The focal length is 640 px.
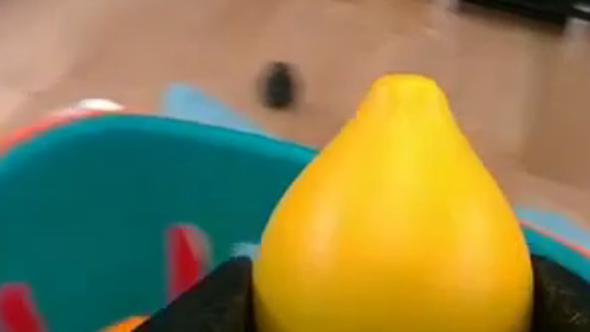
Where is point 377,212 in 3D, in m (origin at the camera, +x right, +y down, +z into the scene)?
(0.011, 0.006, 0.088)

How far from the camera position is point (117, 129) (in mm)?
218

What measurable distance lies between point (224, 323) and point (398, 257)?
24 mm

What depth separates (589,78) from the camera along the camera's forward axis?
0.456 m

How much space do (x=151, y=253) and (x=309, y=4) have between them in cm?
31.4

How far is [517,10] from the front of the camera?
20.24 inches

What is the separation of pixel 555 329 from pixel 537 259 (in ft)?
0.057

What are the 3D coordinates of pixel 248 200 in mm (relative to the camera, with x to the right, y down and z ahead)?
(-15, 12, 219)

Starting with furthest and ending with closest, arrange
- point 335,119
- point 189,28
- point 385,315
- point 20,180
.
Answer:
1. point 189,28
2. point 335,119
3. point 20,180
4. point 385,315

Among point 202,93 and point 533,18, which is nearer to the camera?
point 202,93

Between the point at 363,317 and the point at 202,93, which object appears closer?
the point at 363,317

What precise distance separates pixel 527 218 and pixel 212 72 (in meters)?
0.217

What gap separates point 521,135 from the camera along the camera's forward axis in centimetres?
39.7

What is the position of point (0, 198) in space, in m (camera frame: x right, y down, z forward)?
(-0.094, 0.011, 0.209)

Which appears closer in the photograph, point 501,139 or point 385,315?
point 385,315

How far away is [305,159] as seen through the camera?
0.203 metres

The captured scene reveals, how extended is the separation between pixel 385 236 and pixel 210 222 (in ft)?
0.490

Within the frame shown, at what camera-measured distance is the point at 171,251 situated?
24.1cm

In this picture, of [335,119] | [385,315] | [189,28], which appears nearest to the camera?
[385,315]

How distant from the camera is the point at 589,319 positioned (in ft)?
0.257

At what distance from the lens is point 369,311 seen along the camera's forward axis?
3.35 inches

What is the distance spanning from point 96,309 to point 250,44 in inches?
9.92

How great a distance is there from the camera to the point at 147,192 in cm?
22.7
